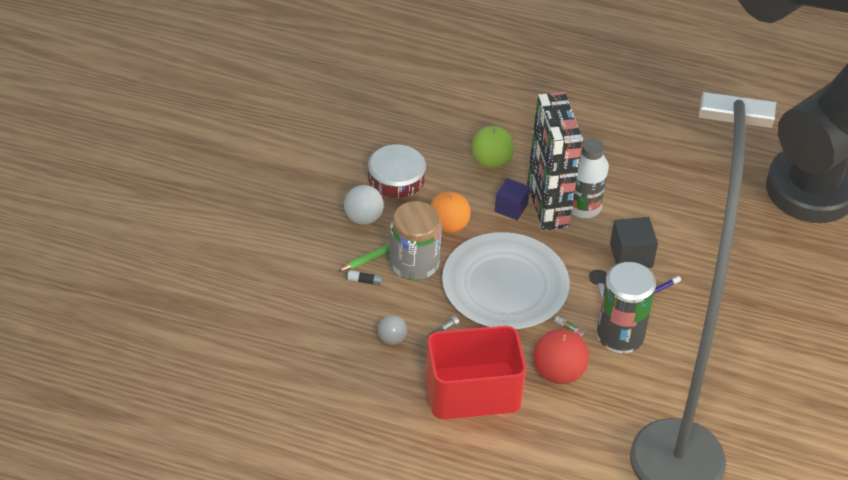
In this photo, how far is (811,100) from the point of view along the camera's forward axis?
240.3cm

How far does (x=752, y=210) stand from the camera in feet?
8.221

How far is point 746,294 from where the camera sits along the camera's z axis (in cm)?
239.7

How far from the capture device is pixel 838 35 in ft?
9.105

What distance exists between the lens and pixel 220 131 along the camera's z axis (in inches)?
101.30

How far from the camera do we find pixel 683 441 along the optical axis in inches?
84.89

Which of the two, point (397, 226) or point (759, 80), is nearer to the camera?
point (397, 226)

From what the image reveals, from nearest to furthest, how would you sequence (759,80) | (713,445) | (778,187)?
(713,445), (778,187), (759,80)

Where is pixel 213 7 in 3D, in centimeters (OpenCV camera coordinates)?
(-34.2, -37.8, 276.2)

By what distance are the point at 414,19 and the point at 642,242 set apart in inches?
24.14

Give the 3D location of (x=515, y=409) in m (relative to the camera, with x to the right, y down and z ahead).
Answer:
(0.121, 0.223, 2.240)

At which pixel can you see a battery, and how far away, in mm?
[364,277], 2373 mm

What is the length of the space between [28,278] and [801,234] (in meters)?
1.108

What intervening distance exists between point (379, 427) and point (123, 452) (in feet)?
1.085

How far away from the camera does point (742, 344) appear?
2336 millimetres

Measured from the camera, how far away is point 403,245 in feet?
7.658

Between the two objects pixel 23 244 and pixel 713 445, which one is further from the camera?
pixel 23 244

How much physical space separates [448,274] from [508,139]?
0.253 m
